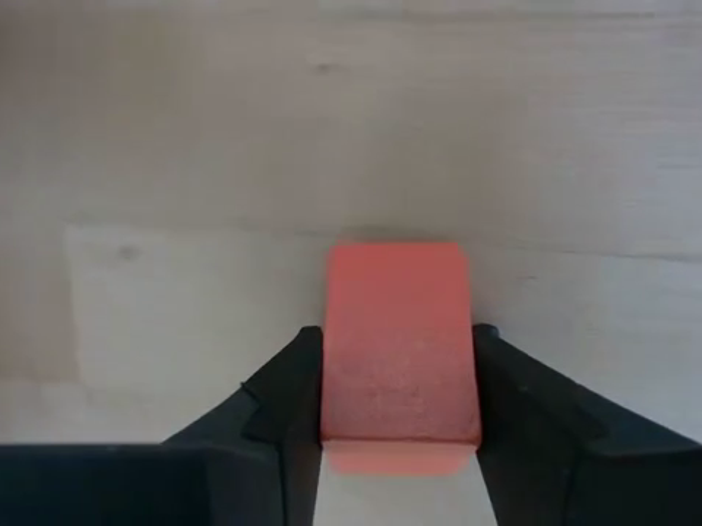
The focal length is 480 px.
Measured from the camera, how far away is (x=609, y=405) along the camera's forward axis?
0.218 ft

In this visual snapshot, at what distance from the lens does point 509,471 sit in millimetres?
73

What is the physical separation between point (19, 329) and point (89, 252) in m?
0.034

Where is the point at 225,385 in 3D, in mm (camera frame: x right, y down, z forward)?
(-32, 31, 120)

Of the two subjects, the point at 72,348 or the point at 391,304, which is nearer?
the point at 391,304

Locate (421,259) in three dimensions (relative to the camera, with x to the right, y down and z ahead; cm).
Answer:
(1.4, -0.1, 9.7)

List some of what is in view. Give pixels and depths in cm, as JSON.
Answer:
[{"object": "red block", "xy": [399, 329], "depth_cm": 9.1}]

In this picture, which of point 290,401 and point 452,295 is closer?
point 290,401

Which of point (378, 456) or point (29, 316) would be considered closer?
point (378, 456)

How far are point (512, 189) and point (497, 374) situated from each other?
0.039 meters

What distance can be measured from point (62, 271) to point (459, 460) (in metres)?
0.107

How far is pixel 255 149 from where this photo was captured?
10.6 centimetres

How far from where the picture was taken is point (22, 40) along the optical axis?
110 mm

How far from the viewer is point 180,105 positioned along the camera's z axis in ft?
0.350

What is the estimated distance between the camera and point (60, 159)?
0.376ft

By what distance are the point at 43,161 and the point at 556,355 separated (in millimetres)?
130

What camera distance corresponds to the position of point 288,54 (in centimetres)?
10.0

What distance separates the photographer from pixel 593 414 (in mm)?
66
